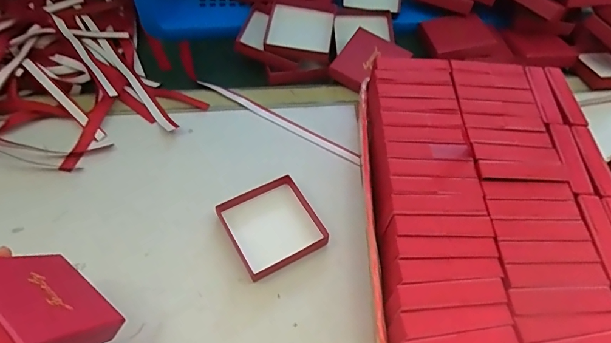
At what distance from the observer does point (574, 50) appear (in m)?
0.70

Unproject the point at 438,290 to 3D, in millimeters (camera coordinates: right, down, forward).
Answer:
(110, 99, 348)

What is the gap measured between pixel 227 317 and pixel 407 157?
24.0cm

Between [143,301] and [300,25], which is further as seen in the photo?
[300,25]

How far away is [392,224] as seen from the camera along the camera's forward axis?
15.18 inches

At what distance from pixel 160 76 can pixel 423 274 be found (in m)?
0.48

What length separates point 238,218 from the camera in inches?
18.63

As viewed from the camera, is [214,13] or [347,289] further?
[214,13]

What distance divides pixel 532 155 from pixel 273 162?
28.8 centimetres

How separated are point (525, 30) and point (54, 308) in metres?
0.72

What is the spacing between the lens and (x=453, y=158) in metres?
0.43

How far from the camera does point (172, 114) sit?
56.5 centimetres

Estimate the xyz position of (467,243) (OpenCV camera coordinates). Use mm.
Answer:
(145, 64, 375)

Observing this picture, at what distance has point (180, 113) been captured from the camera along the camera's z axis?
22.40 inches

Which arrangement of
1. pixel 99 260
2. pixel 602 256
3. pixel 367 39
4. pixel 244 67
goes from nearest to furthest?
pixel 602 256
pixel 99 260
pixel 367 39
pixel 244 67

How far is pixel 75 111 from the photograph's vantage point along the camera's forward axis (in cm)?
53.8

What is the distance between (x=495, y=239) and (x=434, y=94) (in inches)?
7.25

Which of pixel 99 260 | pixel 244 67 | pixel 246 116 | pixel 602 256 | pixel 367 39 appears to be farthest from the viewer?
pixel 244 67

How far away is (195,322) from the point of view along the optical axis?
0.41 metres

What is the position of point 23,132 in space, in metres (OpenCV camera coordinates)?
(-0.350, -0.049, 0.534)

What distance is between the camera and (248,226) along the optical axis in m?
0.47

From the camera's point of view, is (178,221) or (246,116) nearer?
(178,221)

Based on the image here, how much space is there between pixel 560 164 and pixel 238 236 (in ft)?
1.14
